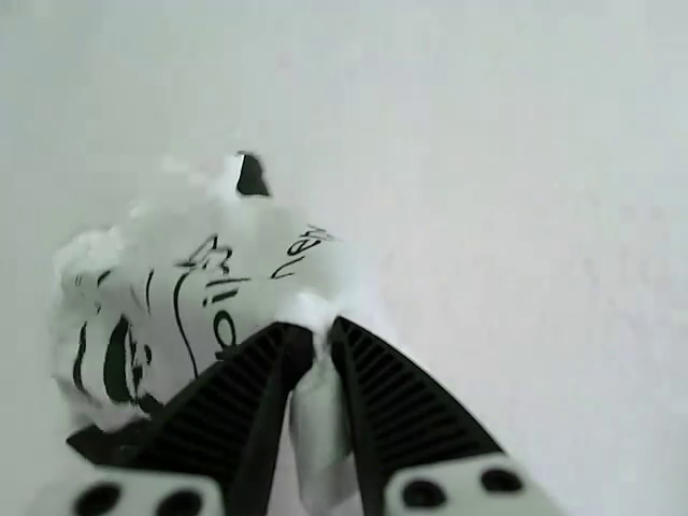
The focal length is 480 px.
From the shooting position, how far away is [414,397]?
98 millimetres

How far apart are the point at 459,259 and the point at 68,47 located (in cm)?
41.8

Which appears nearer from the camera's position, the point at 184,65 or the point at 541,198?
the point at 541,198

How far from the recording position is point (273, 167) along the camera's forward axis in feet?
1.250

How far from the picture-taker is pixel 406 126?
0.357 m

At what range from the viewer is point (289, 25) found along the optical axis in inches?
15.81

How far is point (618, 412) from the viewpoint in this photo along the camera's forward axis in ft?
0.951

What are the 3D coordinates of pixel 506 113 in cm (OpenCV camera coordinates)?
(11.4, -10.1, 33.9)

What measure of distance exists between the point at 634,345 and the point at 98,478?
0.307 metres

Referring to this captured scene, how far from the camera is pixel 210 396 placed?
98 mm

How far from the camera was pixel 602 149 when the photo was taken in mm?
317

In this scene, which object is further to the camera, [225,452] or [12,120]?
[12,120]

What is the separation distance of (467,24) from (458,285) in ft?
0.635

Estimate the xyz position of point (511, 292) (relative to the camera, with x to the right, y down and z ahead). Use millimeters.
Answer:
(110, 22, 318)

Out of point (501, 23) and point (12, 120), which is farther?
point (12, 120)

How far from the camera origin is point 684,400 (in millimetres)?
281

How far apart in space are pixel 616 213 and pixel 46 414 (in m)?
0.450

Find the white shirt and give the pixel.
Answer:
(203, 312)
